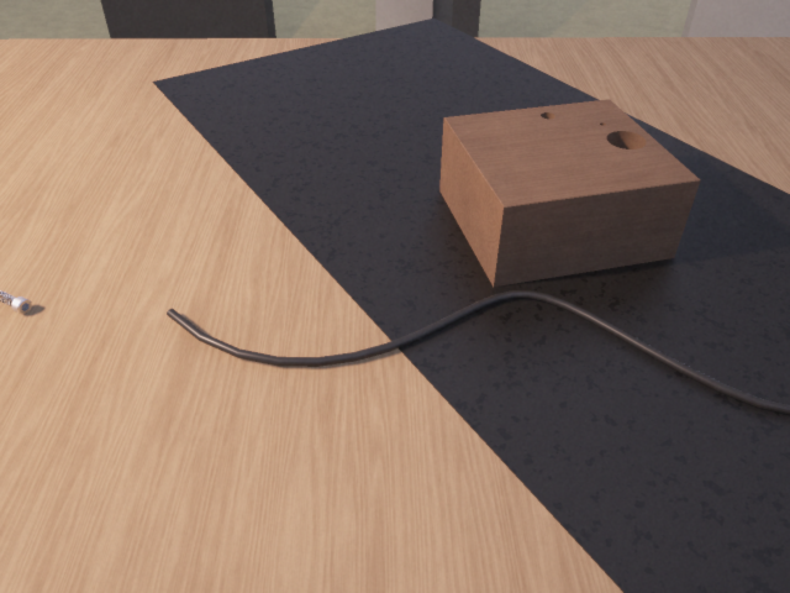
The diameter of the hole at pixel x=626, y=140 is 2.5 cm.
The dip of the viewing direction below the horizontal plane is 41 deg.
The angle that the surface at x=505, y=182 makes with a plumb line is 90 deg.
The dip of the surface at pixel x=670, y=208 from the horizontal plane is 90 deg.
